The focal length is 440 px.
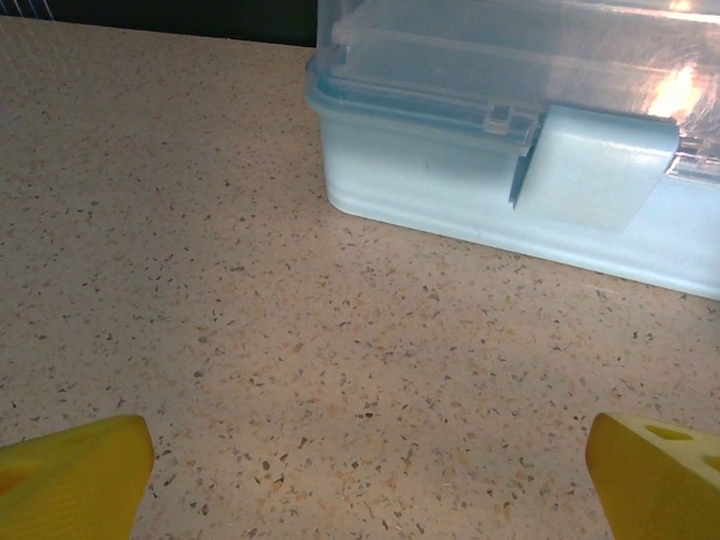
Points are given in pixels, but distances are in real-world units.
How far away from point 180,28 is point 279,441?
445 millimetres

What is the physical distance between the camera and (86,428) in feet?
0.28

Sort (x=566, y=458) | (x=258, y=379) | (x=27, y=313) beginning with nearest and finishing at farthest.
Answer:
1. (x=566, y=458)
2. (x=258, y=379)
3. (x=27, y=313)

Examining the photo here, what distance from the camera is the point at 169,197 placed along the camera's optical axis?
266 mm

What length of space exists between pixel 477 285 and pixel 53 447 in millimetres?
186

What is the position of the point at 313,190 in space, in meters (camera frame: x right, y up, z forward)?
(-0.030, 0.052, 0.272)

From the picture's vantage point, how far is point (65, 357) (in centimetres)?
19.1

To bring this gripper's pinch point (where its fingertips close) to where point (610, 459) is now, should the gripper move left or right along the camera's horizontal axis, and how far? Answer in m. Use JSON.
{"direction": "right", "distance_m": 0.048}

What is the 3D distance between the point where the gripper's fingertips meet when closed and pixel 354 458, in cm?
8.0

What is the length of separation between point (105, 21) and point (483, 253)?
0.47m

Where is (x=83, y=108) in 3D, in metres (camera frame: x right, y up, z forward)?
(-0.214, 0.128, 0.336)

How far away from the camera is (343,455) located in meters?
0.17

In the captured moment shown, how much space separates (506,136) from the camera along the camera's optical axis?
0.18m

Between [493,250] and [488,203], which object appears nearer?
[488,203]

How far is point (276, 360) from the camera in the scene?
0.19 metres

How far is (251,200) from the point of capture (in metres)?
0.26

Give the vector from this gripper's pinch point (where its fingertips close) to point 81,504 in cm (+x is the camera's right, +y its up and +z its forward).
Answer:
(-4.8, -0.4, -2.0)

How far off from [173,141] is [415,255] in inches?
7.65

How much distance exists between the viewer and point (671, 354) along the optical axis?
19.7 centimetres

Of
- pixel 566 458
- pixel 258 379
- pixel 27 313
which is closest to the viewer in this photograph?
pixel 566 458

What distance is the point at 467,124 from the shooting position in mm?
191

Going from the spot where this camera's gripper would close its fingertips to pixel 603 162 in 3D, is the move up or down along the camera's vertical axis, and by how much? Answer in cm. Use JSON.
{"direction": "up", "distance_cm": 7.8}

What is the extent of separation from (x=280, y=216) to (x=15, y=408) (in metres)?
0.15

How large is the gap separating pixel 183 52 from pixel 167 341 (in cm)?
32.9

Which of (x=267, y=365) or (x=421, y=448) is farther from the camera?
(x=267, y=365)

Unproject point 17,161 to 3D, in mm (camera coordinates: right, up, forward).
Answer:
(-228, 75, 288)

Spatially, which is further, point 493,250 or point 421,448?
point 493,250
